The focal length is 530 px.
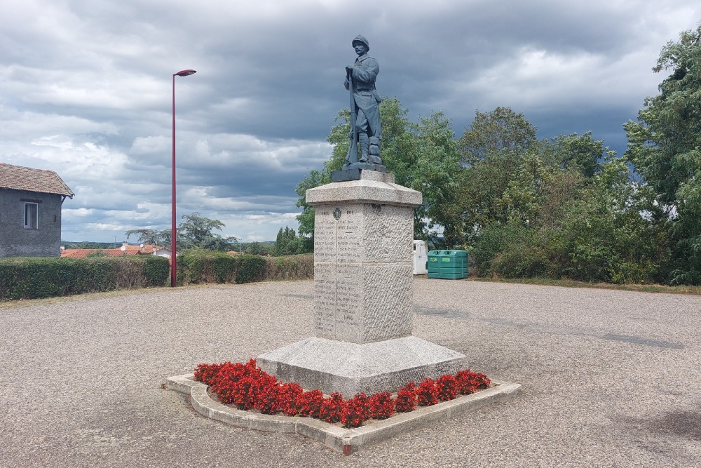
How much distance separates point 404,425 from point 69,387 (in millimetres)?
4299

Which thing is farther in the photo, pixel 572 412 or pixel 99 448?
pixel 572 412

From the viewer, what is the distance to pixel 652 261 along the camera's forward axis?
20.5 m

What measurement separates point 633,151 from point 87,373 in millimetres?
27720

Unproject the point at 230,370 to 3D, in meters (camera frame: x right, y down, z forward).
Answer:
(-1.36, 1.54, 6.04)

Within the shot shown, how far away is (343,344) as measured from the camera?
592cm

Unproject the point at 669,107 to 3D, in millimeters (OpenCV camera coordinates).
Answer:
(11684, -4627, 19531)

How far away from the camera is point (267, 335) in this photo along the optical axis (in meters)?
9.98

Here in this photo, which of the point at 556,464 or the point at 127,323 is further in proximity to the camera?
the point at 127,323

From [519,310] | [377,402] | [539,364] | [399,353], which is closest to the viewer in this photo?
[377,402]

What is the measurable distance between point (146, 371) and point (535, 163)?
27.1 meters

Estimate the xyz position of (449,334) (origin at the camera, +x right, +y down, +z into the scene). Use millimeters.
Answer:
(1894, 1914, 10172)

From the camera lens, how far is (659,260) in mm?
20391

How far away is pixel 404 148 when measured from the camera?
98.3ft

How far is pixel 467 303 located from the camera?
15273 mm

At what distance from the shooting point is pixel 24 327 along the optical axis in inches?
439

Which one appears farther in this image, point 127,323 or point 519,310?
point 519,310

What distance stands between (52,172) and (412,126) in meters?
20.3

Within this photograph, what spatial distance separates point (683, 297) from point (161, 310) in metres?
16.0

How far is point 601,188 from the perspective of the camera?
22891 mm

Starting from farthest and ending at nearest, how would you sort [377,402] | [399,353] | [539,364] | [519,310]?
[519,310] > [539,364] > [399,353] > [377,402]

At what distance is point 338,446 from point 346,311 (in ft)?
5.74

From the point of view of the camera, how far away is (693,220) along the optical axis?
1905 centimetres
